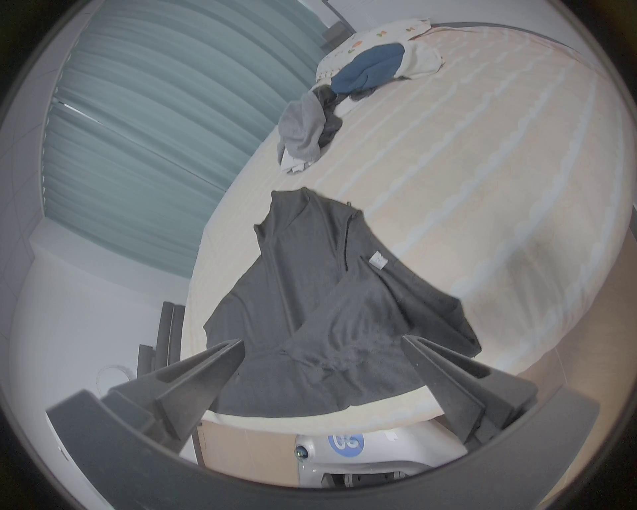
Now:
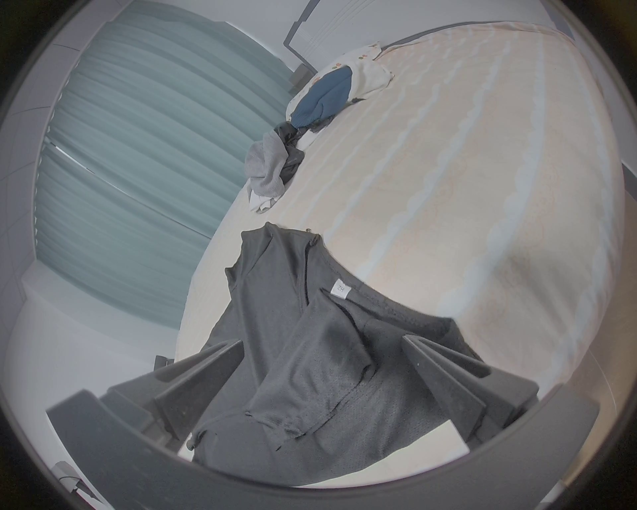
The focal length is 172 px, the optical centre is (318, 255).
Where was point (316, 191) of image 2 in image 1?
[357, 166]
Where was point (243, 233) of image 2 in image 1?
[273, 192]
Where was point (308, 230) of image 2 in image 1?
[348, 203]
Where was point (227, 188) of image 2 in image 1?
[243, 139]
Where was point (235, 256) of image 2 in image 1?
[261, 213]
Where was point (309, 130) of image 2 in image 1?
[348, 97]
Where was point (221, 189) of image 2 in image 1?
[237, 139]
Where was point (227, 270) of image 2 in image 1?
[256, 226]
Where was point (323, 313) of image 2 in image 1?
[363, 278]
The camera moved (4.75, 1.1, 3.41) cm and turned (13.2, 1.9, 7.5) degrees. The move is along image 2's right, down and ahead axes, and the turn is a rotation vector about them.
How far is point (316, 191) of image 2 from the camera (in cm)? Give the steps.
In image 1: (357, 166)
Lens distortion: too large to triangulate
Depth ≈ 28.4 cm
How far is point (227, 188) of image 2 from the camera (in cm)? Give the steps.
In image 1: (243, 139)
Lens distortion: too large to triangulate
Depth ≈ 138.9 cm
